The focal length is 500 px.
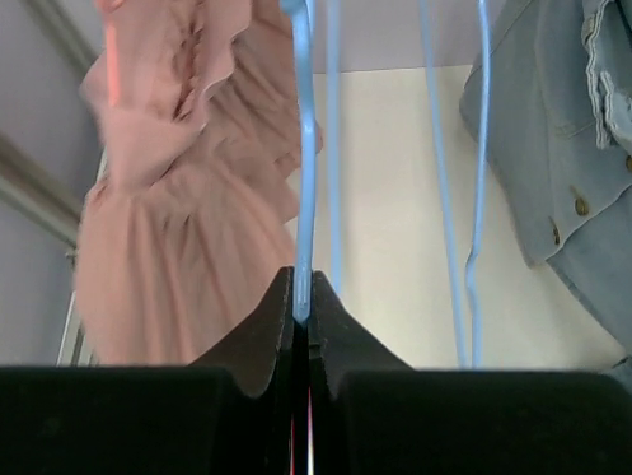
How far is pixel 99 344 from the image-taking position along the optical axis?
0.908 feet

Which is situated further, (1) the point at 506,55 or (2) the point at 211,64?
(1) the point at 506,55

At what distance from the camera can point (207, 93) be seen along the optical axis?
312mm

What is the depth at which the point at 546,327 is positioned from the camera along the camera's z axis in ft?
1.887

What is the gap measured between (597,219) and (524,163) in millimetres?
139

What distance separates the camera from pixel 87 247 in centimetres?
26.6

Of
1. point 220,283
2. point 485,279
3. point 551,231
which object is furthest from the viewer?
point 485,279

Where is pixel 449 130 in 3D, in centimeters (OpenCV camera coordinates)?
(18.8, -15.0, 69.1)

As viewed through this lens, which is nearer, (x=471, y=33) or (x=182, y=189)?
(x=182, y=189)

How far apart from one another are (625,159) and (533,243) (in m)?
0.199

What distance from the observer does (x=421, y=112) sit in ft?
2.320

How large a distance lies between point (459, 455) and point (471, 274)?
596 millimetres

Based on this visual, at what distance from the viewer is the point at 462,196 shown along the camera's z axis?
2.134 feet

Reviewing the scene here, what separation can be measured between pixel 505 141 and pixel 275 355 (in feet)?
1.934

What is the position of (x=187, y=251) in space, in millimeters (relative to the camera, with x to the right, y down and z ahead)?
(-77, 8, 297)

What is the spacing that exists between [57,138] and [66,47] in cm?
12.3

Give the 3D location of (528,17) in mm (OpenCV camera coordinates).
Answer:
(214, -222, 488)

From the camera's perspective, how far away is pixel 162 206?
27.8 cm

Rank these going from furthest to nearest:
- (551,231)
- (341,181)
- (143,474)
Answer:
1. (341,181)
2. (551,231)
3. (143,474)

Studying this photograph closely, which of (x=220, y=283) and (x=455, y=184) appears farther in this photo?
(x=455, y=184)

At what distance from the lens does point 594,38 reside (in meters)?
0.319

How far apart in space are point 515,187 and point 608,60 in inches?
11.21

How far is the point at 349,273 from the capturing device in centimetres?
62.1
